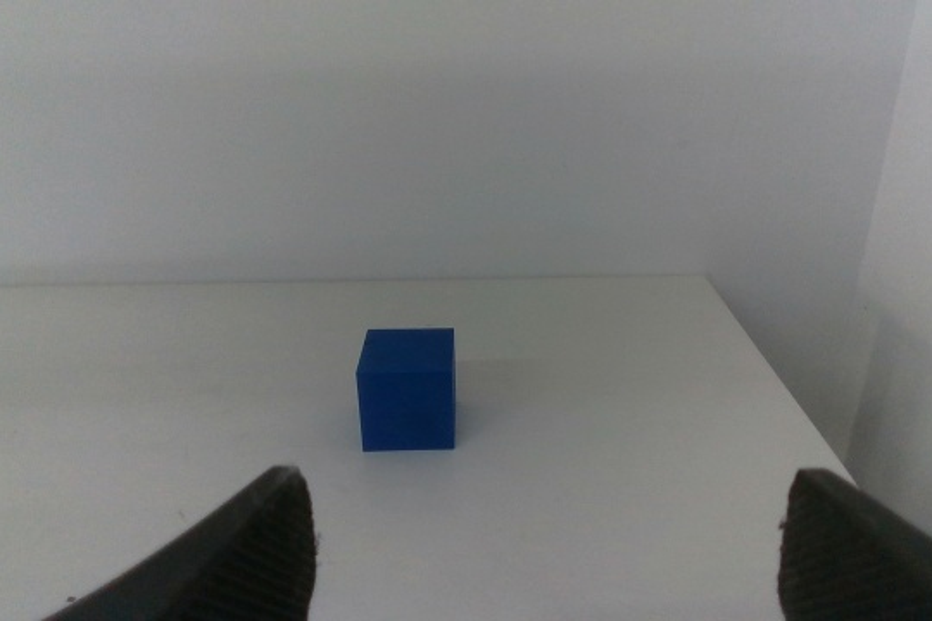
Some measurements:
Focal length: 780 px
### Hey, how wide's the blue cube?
5.0 cm

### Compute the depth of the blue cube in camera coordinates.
40.7 cm

